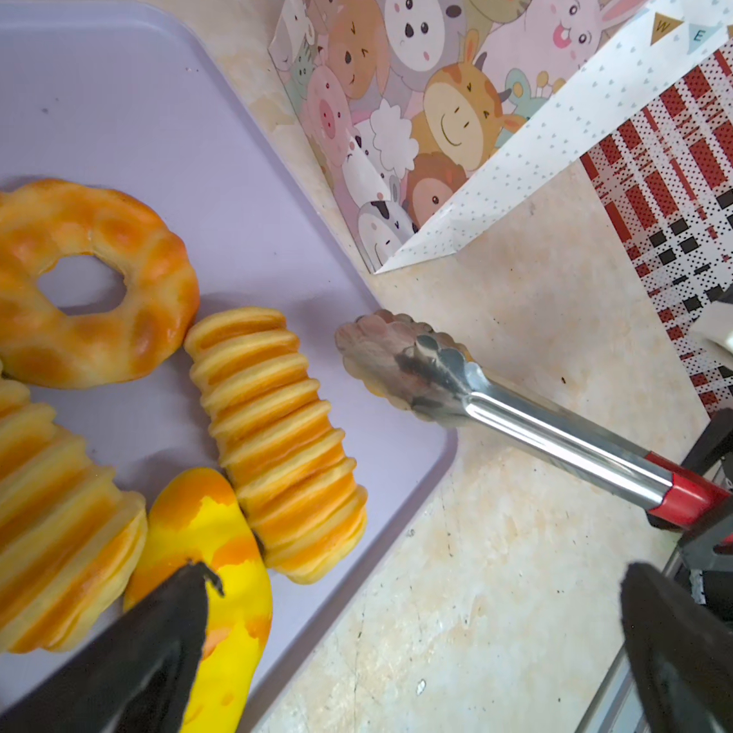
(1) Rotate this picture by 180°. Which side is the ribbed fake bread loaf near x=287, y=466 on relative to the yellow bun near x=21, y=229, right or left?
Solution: Left.
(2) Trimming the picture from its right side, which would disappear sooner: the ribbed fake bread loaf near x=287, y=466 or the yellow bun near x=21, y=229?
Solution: The ribbed fake bread loaf.
